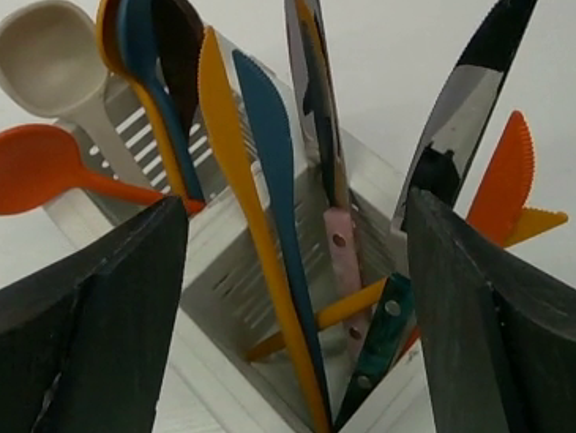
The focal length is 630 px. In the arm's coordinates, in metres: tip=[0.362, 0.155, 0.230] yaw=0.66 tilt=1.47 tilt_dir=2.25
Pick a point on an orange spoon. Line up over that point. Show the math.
Orange spoon: at (27, 163)
Going straight down, the gripper lands at: (358, 333)
Offset right in the picture ≈ -0.112 m
Offset up in the picture ≈ 0.051 m
Picture right, in the arm's axes = (cos(yaw), sin(yaw)) = (cos(0.66), sin(0.66)) = (0.790, 0.613)
Picture up, in the arm's axes = (-sin(yaw), cos(yaw)) = (-0.613, 0.790)
Move = offset right · picture right + offset up · picture up = -0.112 · (0.790, 0.613) + 0.051 · (-0.613, 0.790) = (-0.120, -0.028) m
Goal = tip + move = (0.362, 0.155) + (-0.120, -0.028) = (0.242, 0.127) m
Distance to move = √((-0.120)² + (-0.028)²) = 0.123 m
Lined up already (within 0.02 m)? 0.123 ≥ 0.02, so no
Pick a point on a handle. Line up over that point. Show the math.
Handle: at (90, 119)
Going straight down, the gripper lands at: (358, 333)
Offset right in the picture ≈ -0.105 m
Offset up in the picture ≈ 0.084 m
Picture right, in the arm's axes = (cos(yaw), sin(yaw)) = (cos(0.66), sin(0.66)) = (0.790, 0.613)
Picture up, in the arm's axes = (-sin(yaw), cos(yaw)) = (-0.613, 0.790)
Move = offset right · picture right + offset up · picture up = -0.105 · (0.790, 0.613) + 0.084 · (-0.613, 0.790) = (-0.134, 0.002) m
Goal = tip + move = (0.362, 0.155) + (-0.134, 0.002) = (0.228, 0.157) m
Distance to move = √((-0.134)² + 0.002²) = 0.134 m
Lined up already (within 0.02 m)? 0.134 ≥ 0.02, so no
